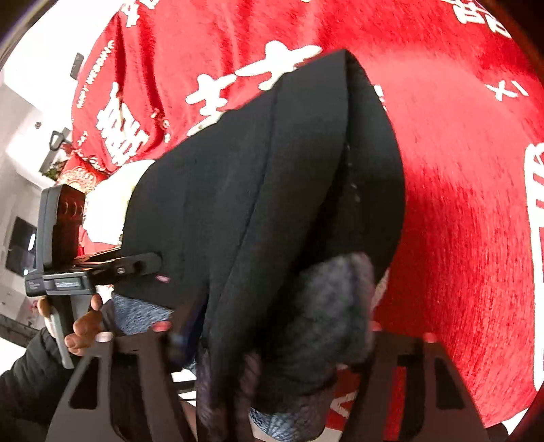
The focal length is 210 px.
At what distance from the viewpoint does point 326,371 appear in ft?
0.223

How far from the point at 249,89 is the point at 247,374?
45.6 centimetres

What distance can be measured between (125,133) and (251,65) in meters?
0.611

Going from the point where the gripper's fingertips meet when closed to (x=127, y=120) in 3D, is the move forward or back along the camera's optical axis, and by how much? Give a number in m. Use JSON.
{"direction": "forward", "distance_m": 0.442}

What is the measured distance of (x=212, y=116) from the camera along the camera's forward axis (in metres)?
0.424

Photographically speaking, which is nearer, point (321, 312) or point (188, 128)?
point (321, 312)

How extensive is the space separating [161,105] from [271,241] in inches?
25.90

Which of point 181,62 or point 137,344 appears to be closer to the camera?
point 137,344

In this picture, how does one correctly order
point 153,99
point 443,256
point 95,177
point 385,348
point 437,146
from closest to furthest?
point 385,348, point 443,256, point 437,146, point 153,99, point 95,177

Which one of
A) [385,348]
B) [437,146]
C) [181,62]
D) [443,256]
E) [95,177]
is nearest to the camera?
[385,348]

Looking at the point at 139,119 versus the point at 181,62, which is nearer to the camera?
the point at 181,62

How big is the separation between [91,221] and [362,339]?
3.263 ft

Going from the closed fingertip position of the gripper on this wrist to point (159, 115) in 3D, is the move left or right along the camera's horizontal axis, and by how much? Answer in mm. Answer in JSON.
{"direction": "left", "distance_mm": 337}

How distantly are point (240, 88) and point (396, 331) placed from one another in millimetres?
475

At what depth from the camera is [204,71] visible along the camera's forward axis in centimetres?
35.8

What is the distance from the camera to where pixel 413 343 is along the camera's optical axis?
6.2 cm

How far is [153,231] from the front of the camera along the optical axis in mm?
177

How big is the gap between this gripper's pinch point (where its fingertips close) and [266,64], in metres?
0.406

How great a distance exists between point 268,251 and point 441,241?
0.110m

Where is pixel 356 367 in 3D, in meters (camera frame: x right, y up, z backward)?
(0.034, -0.051, -0.063)

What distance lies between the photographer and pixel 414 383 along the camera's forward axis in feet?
0.160

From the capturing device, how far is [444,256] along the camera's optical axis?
0.094 metres

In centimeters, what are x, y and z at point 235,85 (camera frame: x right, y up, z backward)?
(-6.8, 31.6, -37.0)

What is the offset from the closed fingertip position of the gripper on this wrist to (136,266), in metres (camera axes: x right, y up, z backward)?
(-0.116, 0.007, -0.028)

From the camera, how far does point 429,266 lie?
0.098 m

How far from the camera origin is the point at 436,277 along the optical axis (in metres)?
0.093

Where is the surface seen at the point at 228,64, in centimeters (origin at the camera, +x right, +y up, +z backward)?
(-8.2, 35.3, -33.0)
